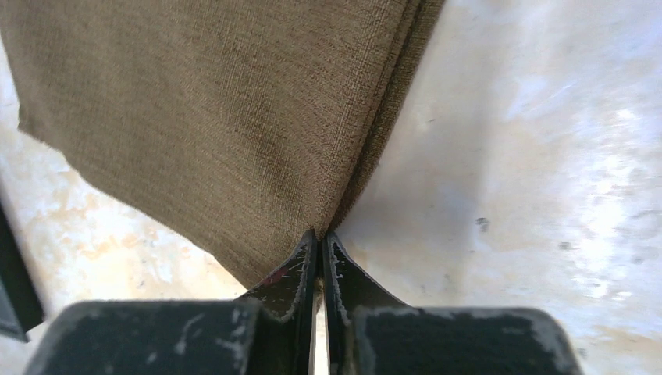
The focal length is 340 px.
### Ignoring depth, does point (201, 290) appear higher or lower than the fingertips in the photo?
lower

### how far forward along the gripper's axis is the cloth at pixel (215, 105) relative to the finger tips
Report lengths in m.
0.048 meters

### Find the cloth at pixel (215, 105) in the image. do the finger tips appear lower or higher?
lower

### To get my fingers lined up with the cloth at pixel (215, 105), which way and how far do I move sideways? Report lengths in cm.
4.9 centimeters left

